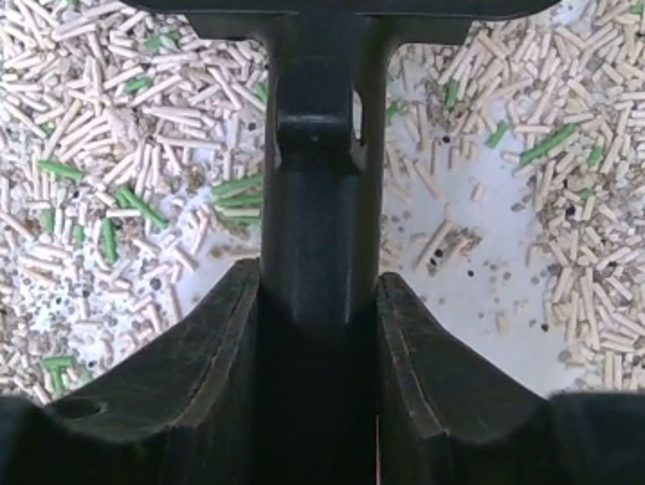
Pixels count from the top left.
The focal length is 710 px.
Say which is nearer to the lens: the spot at (330,410) or the spot at (168,85). the spot at (330,410)
What's the range from the camera to the spot at (45,233)? Use centimetres. approx. 16.9 cm
Could you estimate how far the spot at (251,69) is from the camera? Use centimetres. approx. 15.8 cm
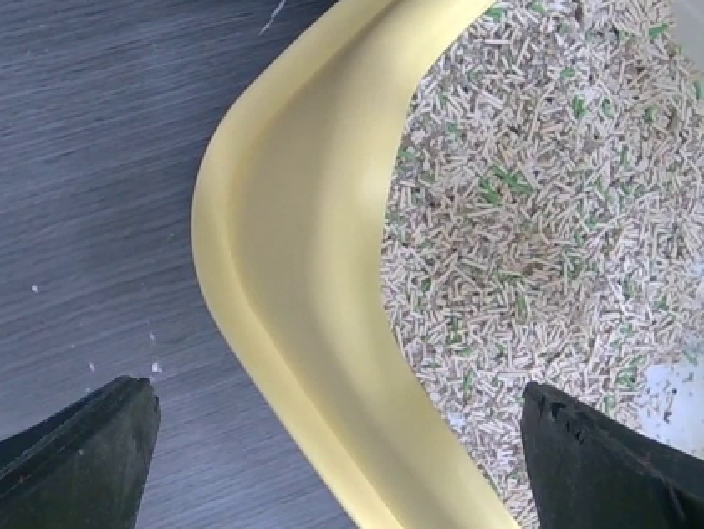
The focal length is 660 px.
Say which is nearer to the lens: the spot at (71,400) or the spot at (22,494). the spot at (22,494)
What's the range from the camera to the spot at (208,30)? Use centimetres. approx. 29.2 cm
Could you estimate how far the spot at (582,323) is from the camera? Use centimetres. approx. 31.7 cm
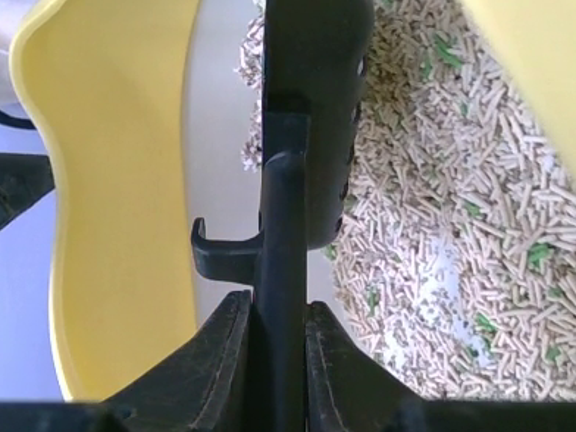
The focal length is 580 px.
Say which is nearer to the lens: the spot at (573,429) or the spot at (68,47). the spot at (573,429)
What's the range from the camera to the spot at (196,156)? Use centimetres. approx. 28.7 cm
Could you estimate how far the spot at (199,105) is from the camera? Use centimetres. approx. 28.1 cm
